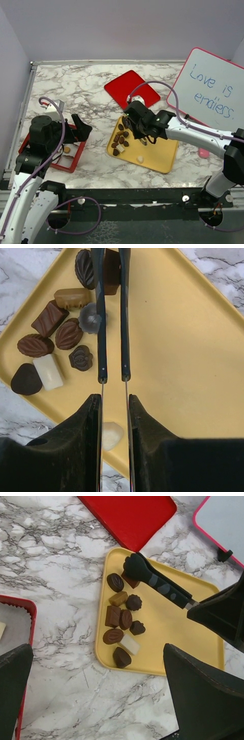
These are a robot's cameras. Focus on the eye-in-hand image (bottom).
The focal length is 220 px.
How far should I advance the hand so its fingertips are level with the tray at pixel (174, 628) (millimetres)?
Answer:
191 mm
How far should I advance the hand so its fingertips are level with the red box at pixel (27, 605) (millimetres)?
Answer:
119 mm
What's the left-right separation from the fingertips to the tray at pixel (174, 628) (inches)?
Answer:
right: 5.7 in
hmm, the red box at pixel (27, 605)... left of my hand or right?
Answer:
left
